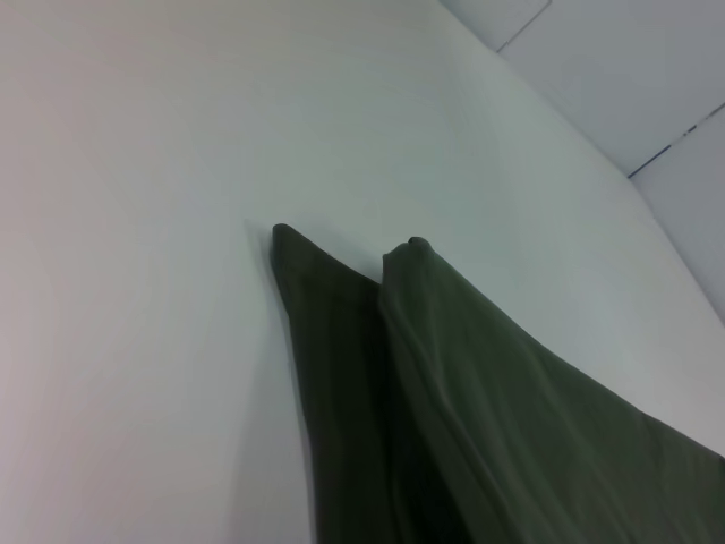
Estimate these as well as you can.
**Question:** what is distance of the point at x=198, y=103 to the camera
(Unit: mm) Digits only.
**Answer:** 322

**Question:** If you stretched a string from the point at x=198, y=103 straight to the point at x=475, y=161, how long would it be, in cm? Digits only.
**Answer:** 33.3

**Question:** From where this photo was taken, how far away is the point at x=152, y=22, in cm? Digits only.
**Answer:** 33.8

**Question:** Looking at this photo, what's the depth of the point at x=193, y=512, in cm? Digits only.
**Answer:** 18.5

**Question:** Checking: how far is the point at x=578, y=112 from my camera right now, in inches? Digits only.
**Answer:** 44.4

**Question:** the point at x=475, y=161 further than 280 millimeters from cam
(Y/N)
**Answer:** Y

